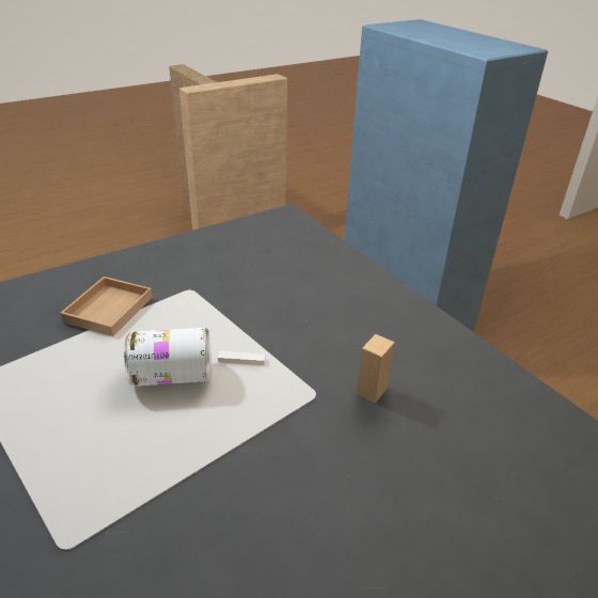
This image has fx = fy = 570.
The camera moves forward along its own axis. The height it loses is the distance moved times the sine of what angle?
about 36 degrees
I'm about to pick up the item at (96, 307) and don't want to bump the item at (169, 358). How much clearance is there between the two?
about 7.7 centimetres
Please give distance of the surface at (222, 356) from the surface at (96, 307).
about 25.0 centimetres
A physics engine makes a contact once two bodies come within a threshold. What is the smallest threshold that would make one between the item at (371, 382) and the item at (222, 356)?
about 14.1 centimetres
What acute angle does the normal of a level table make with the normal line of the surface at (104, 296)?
about 1 degree
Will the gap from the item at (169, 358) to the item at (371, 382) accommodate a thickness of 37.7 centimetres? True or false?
false
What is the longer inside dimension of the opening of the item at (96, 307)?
about 10.5 centimetres
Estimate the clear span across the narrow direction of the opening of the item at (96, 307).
about 8.7 centimetres
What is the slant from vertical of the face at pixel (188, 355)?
about 42 degrees
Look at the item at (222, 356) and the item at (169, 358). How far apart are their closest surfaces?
about 1.0 centimetres
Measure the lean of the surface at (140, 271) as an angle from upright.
about 90 degrees
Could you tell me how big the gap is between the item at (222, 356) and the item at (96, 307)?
about 17.2 centimetres
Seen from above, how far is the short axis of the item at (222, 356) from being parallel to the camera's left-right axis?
about 87 degrees
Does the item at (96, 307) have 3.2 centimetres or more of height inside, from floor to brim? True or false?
false
